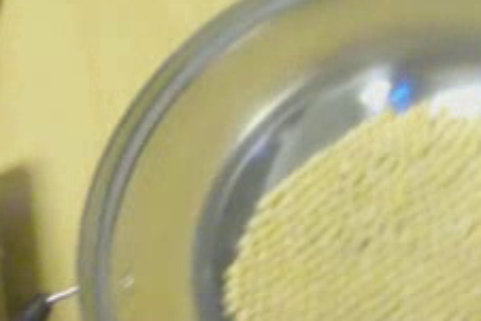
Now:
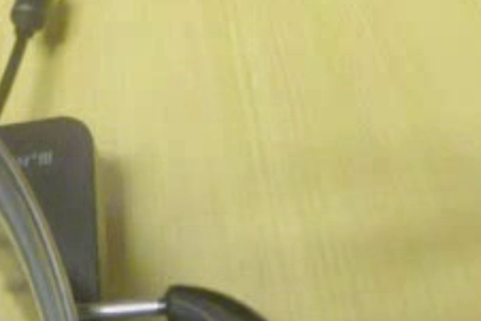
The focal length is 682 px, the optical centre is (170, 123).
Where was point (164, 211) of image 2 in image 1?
[60, 196]
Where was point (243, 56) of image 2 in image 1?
[109, 72]
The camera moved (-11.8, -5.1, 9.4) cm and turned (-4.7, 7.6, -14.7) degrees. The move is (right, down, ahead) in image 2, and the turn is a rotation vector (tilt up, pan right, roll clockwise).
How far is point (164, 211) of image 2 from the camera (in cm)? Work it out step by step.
Same point in image 1: (60, 196)
Lens distortion: too large to triangulate
Estimated depth ≈ 28.8 cm
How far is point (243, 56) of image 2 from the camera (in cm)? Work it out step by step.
Same point in image 1: (109, 72)
Lens distortion: too large to triangulate
Estimated depth ≈ 33.6 cm
